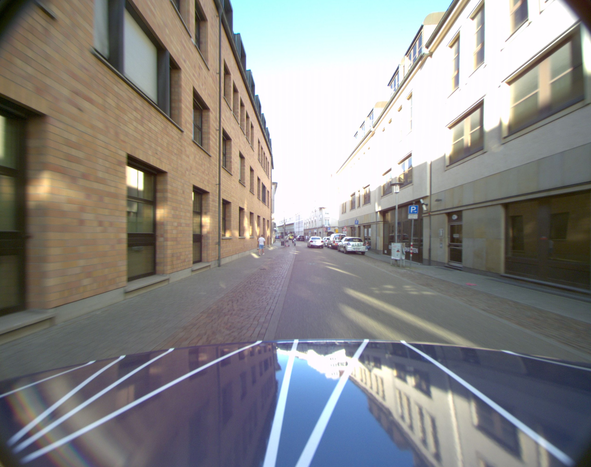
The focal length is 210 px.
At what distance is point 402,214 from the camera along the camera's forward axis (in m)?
16.0

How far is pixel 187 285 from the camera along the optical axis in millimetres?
6929

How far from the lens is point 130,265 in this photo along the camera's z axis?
223 inches

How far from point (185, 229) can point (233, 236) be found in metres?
5.24

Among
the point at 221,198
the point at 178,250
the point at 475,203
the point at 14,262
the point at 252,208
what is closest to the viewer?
the point at 14,262

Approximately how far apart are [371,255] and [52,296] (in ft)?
64.0

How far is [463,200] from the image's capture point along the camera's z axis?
9.28 m

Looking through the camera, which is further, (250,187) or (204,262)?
(250,187)

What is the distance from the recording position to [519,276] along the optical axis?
6.89 m

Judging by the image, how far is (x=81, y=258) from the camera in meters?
3.90

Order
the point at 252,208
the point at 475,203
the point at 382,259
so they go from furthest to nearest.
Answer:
the point at 252,208, the point at 382,259, the point at 475,203

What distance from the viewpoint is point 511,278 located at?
7158 mm

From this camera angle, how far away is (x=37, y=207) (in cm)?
328

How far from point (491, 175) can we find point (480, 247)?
9.13 feet

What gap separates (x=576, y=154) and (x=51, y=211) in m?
11.5

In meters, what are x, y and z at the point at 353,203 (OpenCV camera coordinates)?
(7.87, -4.42, 28.82)

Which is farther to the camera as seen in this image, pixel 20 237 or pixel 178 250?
pixel 178 250

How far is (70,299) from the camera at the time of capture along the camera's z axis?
3.73 meters

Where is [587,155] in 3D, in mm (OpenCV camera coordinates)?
(7234, -1990, 5156)

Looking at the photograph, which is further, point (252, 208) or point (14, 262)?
point (252, 208)

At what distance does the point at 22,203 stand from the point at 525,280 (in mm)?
12472

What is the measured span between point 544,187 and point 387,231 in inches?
535

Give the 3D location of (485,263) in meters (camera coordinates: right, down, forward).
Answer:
(7.36, 1.09, 8.10)
